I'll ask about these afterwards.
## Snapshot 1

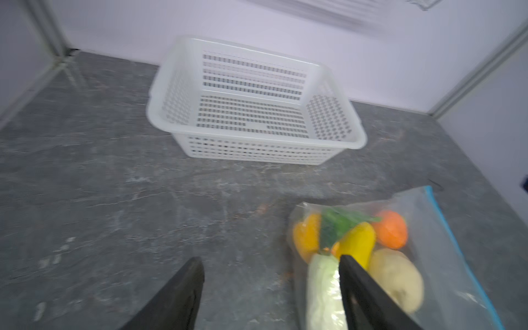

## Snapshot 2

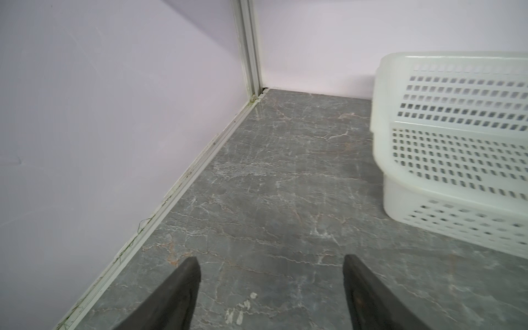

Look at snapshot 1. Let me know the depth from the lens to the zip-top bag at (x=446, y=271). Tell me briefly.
338 mm, roughly.
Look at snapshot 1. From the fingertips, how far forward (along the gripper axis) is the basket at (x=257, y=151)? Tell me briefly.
Something like 232 mm.
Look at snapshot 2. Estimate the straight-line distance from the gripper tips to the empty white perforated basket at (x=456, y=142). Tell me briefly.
Distance is 365 mm.
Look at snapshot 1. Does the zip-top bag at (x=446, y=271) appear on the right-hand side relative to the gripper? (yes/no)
Yes.
